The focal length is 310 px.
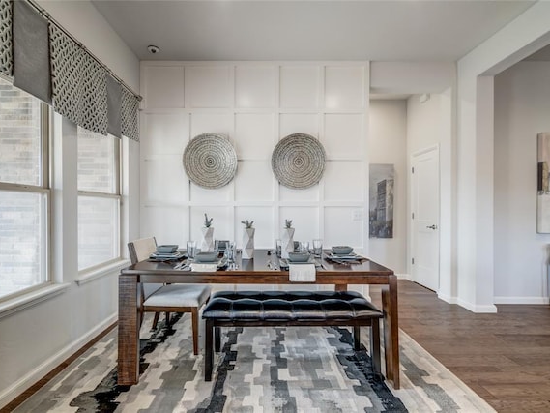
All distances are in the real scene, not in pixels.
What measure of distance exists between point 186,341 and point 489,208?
11.2 ft

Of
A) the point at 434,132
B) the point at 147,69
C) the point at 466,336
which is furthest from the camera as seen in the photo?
the point at 434,132

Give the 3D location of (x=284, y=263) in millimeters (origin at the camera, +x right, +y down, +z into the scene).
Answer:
(62, 384, 2082)

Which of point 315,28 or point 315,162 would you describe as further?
point 315,162

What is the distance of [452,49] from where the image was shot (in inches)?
137

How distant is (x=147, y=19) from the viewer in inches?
109

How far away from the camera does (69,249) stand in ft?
7.45

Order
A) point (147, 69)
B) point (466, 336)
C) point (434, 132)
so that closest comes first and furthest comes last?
point (466, 336) < point (147, 69) < point (434, 132)

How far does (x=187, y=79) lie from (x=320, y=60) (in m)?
1.57

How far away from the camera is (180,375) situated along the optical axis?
2032mm

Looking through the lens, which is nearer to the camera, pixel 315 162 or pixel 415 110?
pixel 315 162

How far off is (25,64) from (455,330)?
3.89 metres

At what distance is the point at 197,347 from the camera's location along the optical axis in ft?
7.58

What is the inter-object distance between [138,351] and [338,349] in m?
1.48

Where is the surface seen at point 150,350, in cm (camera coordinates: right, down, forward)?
(-98, 113, 238)

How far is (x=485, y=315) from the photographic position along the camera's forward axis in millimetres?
3355

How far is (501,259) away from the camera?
379cm

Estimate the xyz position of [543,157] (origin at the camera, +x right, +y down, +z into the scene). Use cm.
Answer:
(312, -57, 371)

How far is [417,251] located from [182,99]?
3.93 meters

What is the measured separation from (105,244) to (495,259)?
4391mm

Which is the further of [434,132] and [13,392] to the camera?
[434,132]

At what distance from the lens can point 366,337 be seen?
2.78 meters

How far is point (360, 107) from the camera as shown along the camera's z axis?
3647 millimetres
